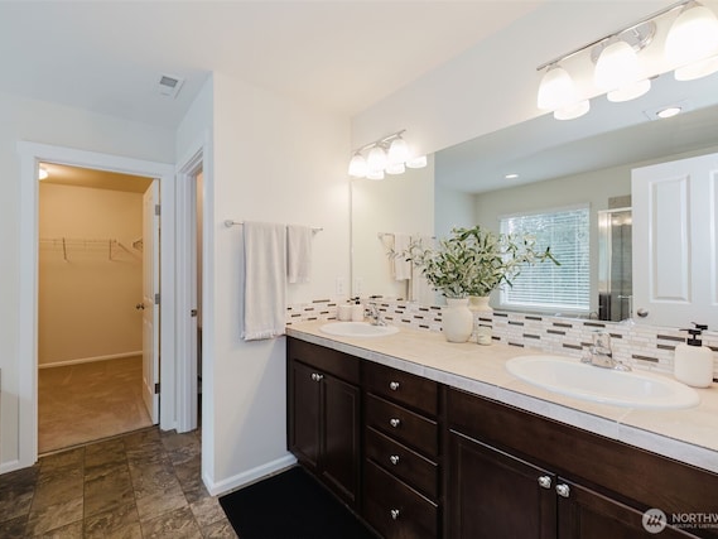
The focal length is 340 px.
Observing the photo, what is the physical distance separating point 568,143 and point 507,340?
0.94 meters

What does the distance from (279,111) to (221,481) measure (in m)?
2.29

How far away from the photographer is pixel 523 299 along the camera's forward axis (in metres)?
1.66

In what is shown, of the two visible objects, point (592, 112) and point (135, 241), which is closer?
point (592, 112)

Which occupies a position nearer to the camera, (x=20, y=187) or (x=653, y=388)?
(x=653, y=388)

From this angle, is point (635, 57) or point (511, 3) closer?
point (635, 57)

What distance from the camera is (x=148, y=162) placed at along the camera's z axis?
2645 millimetres

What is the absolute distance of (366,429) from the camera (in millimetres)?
1606

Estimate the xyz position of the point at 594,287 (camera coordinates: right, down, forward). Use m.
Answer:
(0.99, 0.07, 1.44)

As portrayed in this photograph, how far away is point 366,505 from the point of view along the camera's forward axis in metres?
1.60

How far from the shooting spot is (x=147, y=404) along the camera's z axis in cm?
307

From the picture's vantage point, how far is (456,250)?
1.88 meters

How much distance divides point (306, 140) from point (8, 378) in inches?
97.4

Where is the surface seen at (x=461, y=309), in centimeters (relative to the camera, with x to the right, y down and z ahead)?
(51, 20, 172)

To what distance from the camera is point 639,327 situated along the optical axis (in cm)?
130

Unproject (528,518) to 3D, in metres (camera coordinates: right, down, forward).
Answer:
(0.51, 0.75, 1.03)

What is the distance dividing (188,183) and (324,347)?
1.82 metres

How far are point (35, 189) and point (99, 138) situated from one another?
551 millimetres

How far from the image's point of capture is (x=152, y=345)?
2855 mm

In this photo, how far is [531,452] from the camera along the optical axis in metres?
1.02

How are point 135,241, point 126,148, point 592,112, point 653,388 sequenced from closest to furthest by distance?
1. point 653,388
2. point 592,112
3. point 126,148
4. point 135,241

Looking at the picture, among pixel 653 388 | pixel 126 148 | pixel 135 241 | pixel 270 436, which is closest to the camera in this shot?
pixel 653 388

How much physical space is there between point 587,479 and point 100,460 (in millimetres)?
2813
